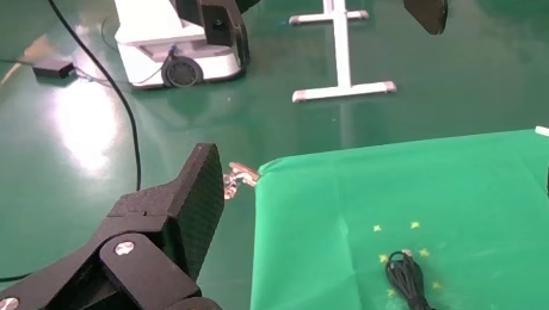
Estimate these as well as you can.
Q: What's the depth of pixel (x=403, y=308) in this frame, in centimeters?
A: 68.2 cm.
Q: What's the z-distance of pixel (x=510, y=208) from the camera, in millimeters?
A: 799 mm.
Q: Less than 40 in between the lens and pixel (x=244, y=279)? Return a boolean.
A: True
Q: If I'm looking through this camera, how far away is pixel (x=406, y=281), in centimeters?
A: 70.8 cm.
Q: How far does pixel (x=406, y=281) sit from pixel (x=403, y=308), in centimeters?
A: 4.0 cm.
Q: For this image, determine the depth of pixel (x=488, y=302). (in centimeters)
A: 66.7 cm.
